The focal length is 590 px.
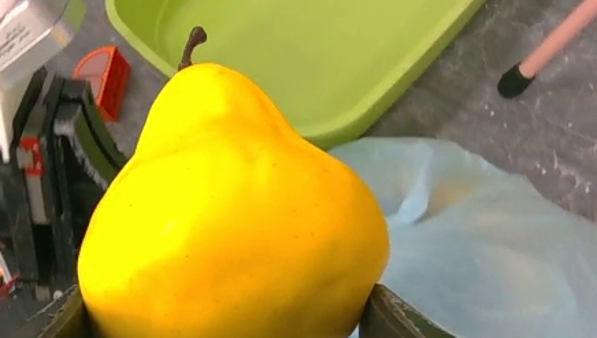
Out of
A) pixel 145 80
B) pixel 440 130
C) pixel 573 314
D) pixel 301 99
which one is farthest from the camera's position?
pixel 145 80

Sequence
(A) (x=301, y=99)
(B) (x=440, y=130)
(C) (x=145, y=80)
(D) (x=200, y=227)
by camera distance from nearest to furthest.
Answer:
1. (D) (x=200, y=227)
2. (B) (x=440, y=130)
3. (A) (x=301, y=99)
4. (C) (x=145, y=80)

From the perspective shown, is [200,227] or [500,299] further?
[500,299]

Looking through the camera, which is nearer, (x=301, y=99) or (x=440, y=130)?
(x=440, y=130)

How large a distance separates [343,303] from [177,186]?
4.5cm

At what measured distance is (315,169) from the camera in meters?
0.131

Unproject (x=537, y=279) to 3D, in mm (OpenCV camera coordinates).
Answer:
(107, 51, 275)

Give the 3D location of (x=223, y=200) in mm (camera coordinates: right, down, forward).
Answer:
(-15, 6, 118)

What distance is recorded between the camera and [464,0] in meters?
0.438

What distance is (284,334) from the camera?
4.88 inches

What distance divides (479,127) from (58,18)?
0.342 m

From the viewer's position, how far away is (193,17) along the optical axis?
0.580m

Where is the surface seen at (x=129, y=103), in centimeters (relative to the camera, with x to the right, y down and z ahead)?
(-16.2, -6.2, 55.8)

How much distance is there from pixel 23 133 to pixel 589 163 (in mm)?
388

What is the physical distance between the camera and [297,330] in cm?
12.6

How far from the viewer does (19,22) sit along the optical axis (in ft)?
0.754

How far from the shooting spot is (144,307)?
0.378 ft

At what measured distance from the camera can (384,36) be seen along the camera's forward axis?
53.0cm

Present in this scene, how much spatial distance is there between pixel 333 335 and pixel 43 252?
200 mm

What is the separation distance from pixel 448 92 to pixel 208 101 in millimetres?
384

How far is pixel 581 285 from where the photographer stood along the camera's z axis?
0.275 meters

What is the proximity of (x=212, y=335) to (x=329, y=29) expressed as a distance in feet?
1.504

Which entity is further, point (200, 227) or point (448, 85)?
point (448, 85)
